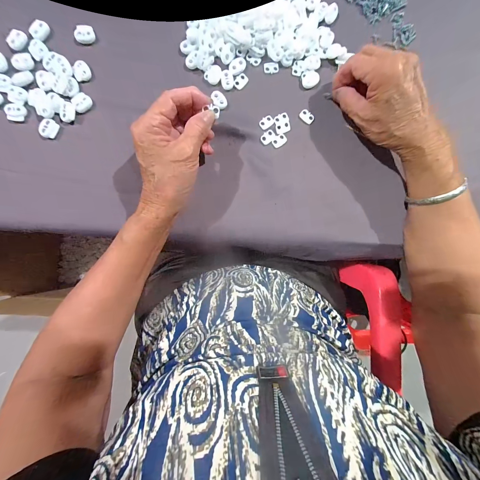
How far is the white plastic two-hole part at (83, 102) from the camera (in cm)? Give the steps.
Edge pixels: (76, 94), (87, 111)
Real span ≈ 2.4 cm
Span in the image = √((87 − 76)² + (111 − 94)²) = 20 px
Focal length ≈ 220 px
Depth = focal length × real span ÷ span in the image = 220 × 2.4 ÷ 20 = 26.4 cm
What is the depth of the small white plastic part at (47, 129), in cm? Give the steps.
Edge pixels: (38, 128), (60, 128)
Real span ≈ 2.6 cm
Span in the image = 60 − 38 = 22 px
Depth = focal length × real span ÷ span in the image = 220 × 2.6 ÷ 22 = 26.0 cm
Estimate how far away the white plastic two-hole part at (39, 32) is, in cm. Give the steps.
Edge pixels: (30, 24), (48, 36)
Real span ≈ 2.4 cm
Span in the image = √((48 − 30)² + (36 − 24)²) = 22 px
Depth = focal length × real span ÷ span in the image = 220 × 2.4 ÷ 22 = 24.0 cm
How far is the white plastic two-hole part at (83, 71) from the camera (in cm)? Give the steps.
Edge pixels: (81, 60), (81, 82)
Real span ≈ 2.7 cm
Span in the image = 82 − 60 = 22 px
Depth = focal length × real span ÷ span in the image = 220 × 2.7 ÷ 22 = 27.0 cm
